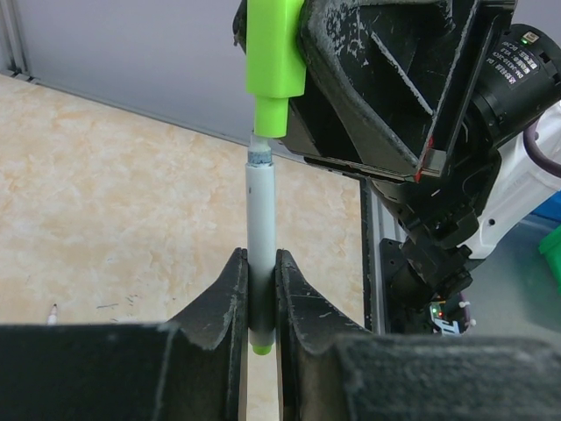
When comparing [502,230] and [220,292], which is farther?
[502,230]

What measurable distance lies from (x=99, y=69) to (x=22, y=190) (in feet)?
1.05

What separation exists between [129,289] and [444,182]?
381 millimetres

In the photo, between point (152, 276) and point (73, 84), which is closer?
point (152, 276)

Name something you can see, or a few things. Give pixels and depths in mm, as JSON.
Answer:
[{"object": "white printed label", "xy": [515, 66], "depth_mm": 218}]

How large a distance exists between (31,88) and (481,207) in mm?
739

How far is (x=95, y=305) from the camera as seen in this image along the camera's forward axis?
0.44 meters

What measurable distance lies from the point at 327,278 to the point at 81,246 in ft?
1.13

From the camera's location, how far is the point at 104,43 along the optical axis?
67.9 centimetres

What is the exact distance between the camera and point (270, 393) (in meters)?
0.43

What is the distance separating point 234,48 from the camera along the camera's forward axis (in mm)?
664

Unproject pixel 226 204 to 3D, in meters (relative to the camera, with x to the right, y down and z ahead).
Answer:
(-0.087, -0.009, 0.605)

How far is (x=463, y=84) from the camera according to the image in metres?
0.16

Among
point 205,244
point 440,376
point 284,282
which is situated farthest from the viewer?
point 205,244

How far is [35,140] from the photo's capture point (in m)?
0.58

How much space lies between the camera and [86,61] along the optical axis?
70.9 centimetres

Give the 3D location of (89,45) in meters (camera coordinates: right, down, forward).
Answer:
(-0.356, -0.308, 0.684)

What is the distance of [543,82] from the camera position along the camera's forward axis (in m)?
0.22
